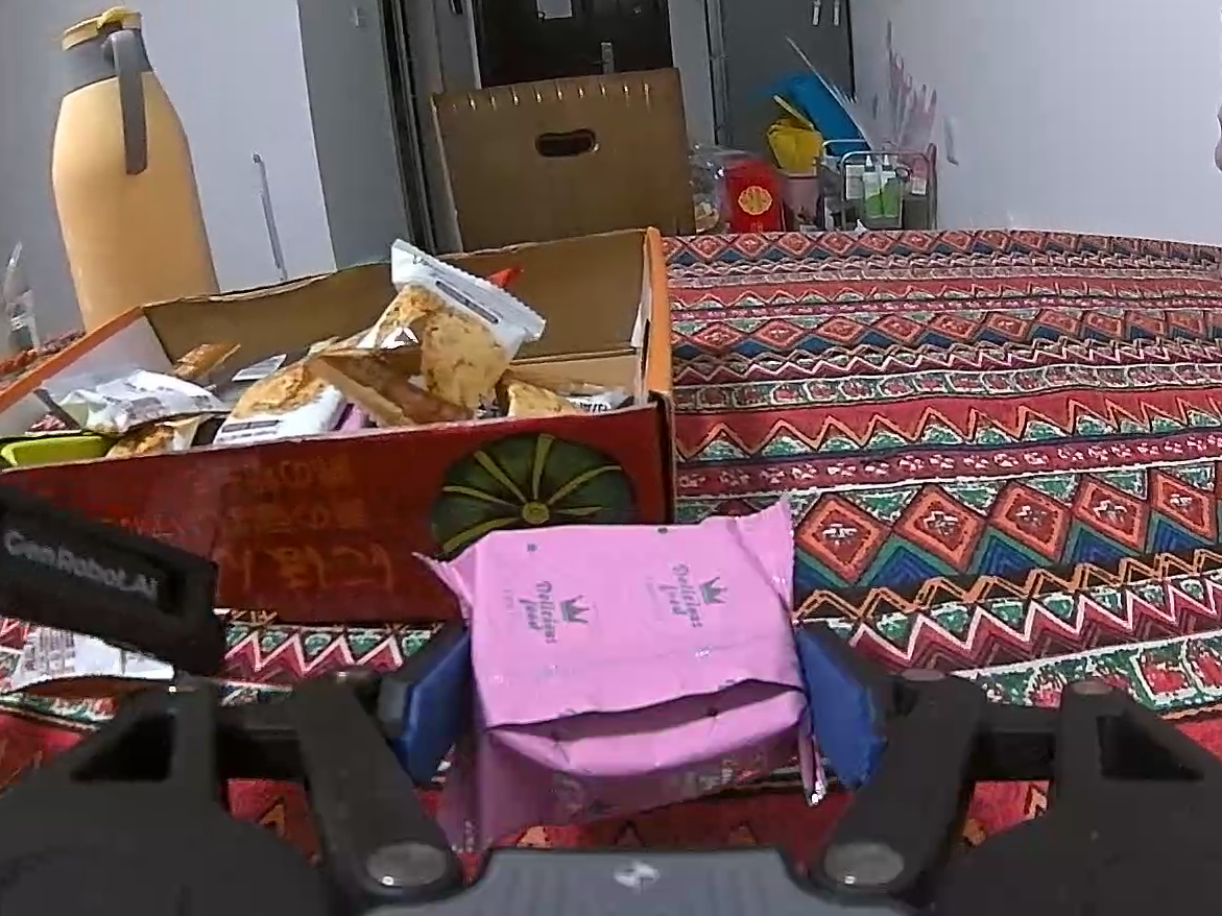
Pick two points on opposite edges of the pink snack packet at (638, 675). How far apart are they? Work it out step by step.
Actual span ≈ 5.5 cm
Opposite edges: (475, 693), (797, 659)
Span in the image = √((797 - 475)² + (693 - 659)²) = 324 px
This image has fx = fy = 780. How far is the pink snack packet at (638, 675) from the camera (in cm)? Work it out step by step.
Distance from the camera = focal length · actual span / span in the image = 780 · 5.5 / 324 = 13.2 cm
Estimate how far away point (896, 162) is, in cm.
191.4
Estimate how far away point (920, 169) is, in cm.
187.1
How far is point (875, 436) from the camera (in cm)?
32.2
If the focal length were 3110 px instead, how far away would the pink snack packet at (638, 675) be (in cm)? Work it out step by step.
Distance from the camera = focal length · actual span / span in the image = 3110 · 5.5 / 324 = 52.8 cm
